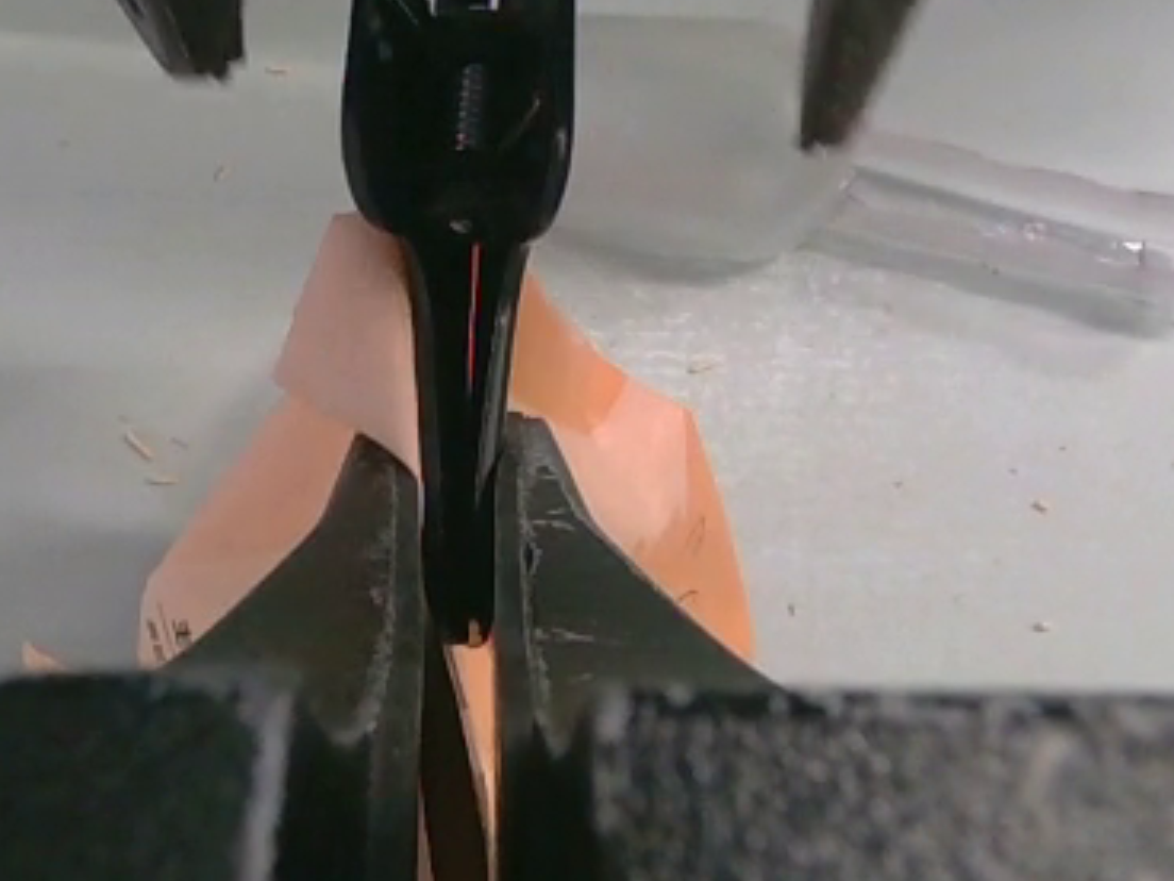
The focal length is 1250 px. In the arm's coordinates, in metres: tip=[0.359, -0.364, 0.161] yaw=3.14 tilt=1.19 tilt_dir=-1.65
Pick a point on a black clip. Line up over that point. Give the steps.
Black clip: pixel (457, 87)
Where the gripper would land: (464, 419)
Offset right in the image ~ -0.004 m
Offset up in the image ~ 0.031 m
Image right, in the arm's axes = (cos(yaw), sin(yaw)) = (cos(3.14), sin(3.14)) = (-1.000, 0.002)
Image up, in the arm's axes = (-sin(yaw), cos(yaw)) = (-0.002, -1.000)
Move = offset right * image right + offset up * image up = -0.004 * (-1.000, 0.002) + 0.031 * (-0.002, -1.000) = (0.004, -0.031) m
Goal = tip + move = (0.359, -0.364) + (0.004, -0.031) = (0.363, -0.395) m
Length of the move = sqrt(0.004**2 + (-0.031)**2) = 0.031 m
Already lined up (within 0.02 m)? 0.031 >= 0.02, so no
